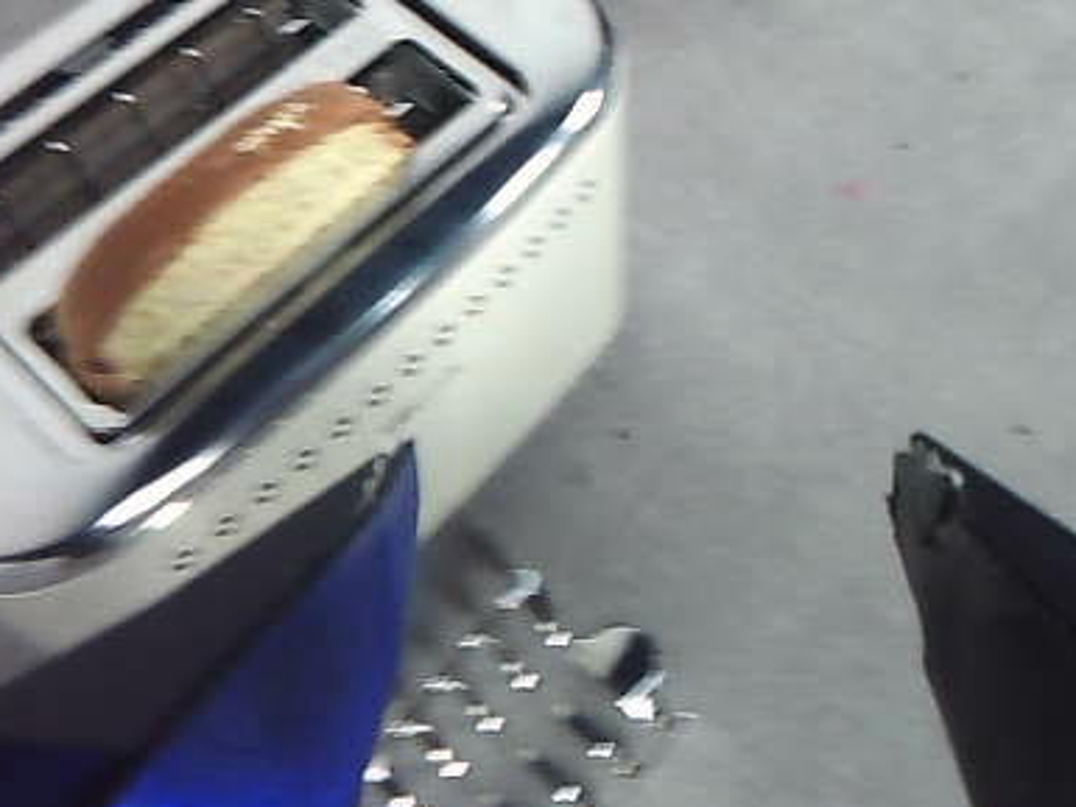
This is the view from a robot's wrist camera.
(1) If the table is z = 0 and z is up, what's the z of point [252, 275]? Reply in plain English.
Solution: It's 183 millimetres up.
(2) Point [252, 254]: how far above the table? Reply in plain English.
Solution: Its height is 186 millimetres.
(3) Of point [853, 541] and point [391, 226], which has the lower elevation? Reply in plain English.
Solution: Point [853, 541] is lower.
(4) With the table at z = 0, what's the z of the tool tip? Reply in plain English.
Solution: The drop is 368 millimetres.
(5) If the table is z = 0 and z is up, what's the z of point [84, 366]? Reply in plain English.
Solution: It's 178 millimetres up.
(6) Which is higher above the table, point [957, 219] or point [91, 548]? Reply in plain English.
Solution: Point [91, 548] is higher.
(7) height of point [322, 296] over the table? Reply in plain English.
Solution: Its height is 178 millimetres.
